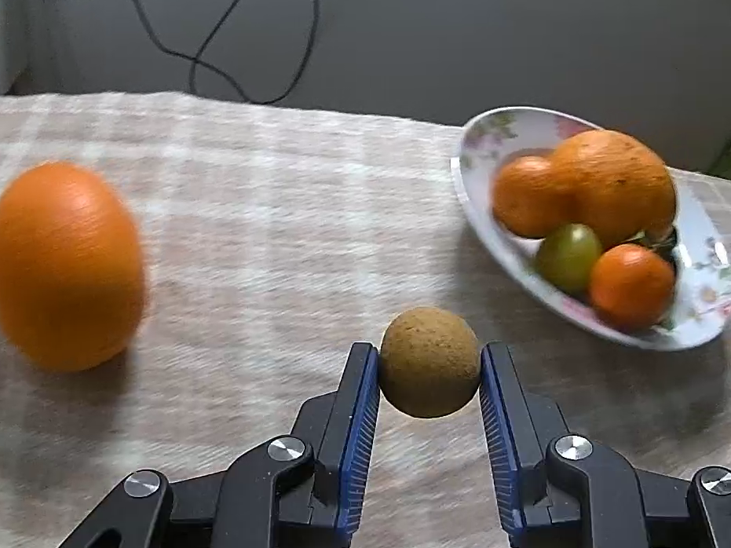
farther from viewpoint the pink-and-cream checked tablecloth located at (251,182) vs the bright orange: the pink-and-cream checked tablecloth
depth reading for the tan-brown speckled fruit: 11 cm
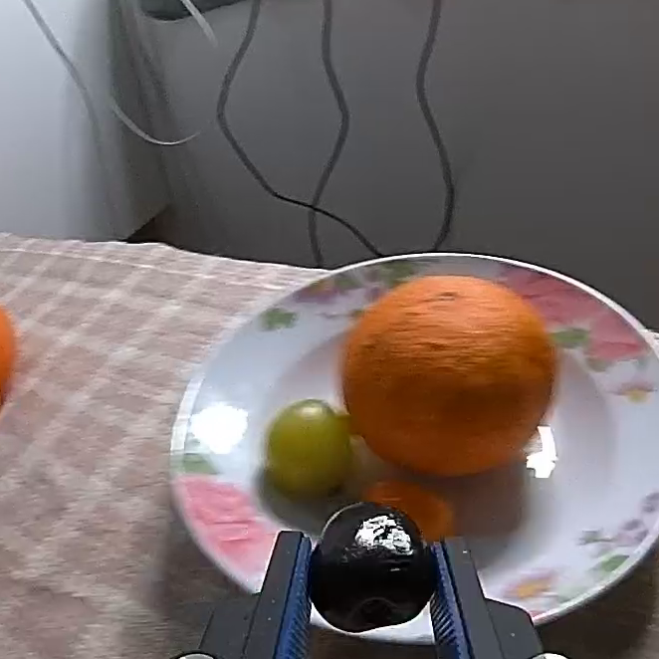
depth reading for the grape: 20 cm
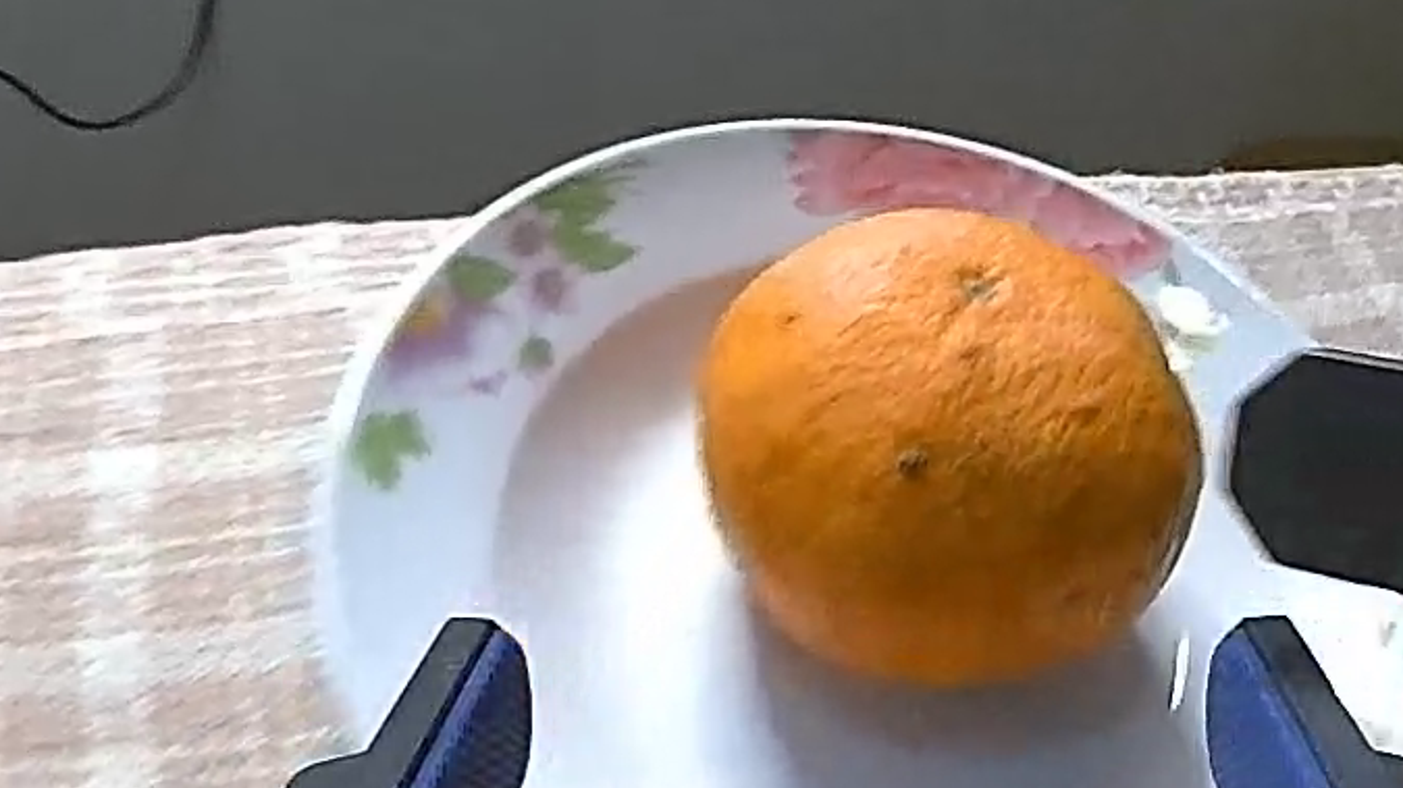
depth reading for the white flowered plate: 20 cm
